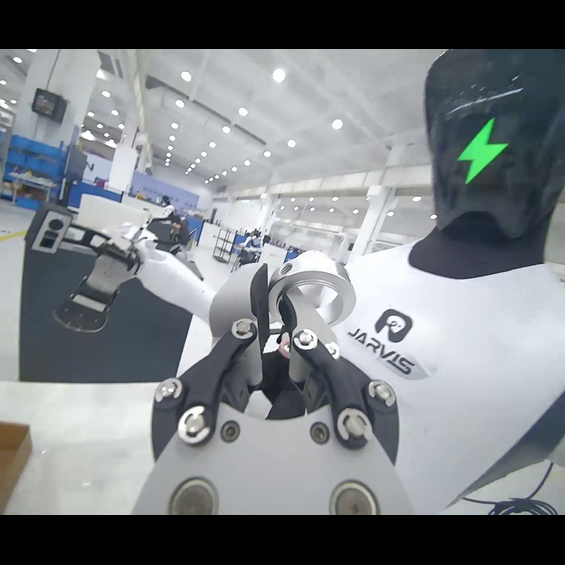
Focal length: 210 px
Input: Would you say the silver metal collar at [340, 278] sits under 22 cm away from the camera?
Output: yes
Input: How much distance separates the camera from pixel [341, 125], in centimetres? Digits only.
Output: 470
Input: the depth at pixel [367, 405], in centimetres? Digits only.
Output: 7
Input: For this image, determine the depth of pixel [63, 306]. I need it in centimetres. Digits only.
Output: 26
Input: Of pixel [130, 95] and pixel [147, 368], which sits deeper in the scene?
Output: pixel [130, 95]
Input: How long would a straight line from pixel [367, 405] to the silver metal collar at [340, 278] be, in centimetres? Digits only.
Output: 6
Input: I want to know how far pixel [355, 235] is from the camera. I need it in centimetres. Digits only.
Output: 629
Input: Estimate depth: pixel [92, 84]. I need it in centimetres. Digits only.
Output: 417
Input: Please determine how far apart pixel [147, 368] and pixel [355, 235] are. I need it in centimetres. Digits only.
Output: 630
